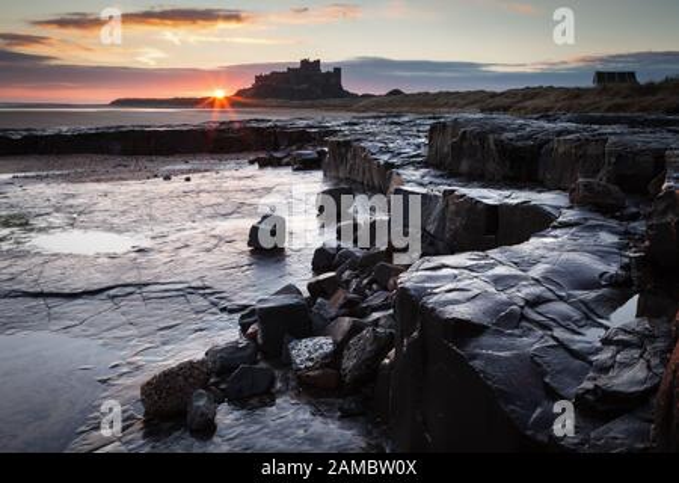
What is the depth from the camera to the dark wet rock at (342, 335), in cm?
432.4
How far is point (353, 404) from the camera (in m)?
3.650
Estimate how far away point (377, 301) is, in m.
4.930
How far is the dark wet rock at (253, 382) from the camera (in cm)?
397.3
